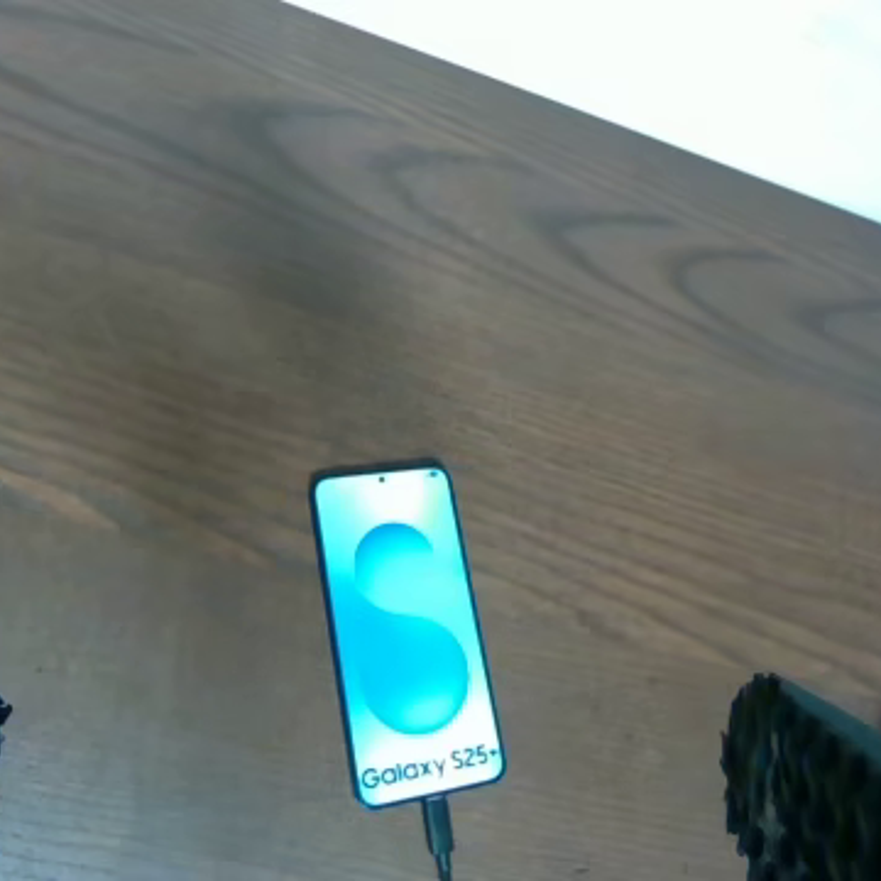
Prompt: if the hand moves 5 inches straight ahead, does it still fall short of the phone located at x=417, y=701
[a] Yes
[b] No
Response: a

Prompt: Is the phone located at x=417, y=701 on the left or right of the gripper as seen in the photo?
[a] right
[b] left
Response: a

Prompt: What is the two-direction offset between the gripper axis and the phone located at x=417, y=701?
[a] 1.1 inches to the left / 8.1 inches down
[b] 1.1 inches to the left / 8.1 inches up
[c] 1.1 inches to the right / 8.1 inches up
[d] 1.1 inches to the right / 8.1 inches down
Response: d

